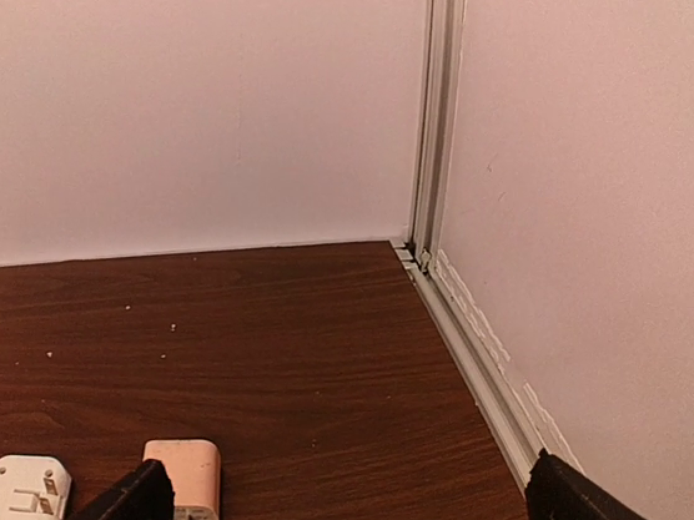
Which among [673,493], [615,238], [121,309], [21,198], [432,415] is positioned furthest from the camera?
[21,198]

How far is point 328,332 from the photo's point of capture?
0.337 meters

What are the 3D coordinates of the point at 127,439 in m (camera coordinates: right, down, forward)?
(-0.140, 0.115, 0.230)

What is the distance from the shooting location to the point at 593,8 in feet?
0.656

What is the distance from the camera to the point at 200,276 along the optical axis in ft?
1.314

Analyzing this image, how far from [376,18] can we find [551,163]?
0.245m

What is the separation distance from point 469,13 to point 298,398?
0.382 m

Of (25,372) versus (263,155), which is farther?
(263,155)

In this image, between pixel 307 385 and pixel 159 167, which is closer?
pixel 307 385

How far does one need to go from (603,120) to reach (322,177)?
308 millimetres

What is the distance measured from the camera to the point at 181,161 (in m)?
0.422

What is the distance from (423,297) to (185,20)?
14.21 inches

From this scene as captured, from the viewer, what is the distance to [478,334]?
37.7cm

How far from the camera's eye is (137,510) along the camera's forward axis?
73 mm

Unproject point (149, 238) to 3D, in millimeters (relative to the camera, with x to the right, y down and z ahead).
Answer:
(-228, -25, 452)

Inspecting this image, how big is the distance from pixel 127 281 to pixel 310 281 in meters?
0.186

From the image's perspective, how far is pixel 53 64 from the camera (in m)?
0.340

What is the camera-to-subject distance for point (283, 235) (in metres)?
0.484

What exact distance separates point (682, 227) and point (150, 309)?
0.394 meters

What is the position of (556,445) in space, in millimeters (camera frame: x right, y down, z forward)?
(151, 134, 260)

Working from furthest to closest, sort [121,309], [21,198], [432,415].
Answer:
[21,198], [121,309], [432,415]

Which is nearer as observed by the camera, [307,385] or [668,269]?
[668,269]

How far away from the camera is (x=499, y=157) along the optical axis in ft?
1.129
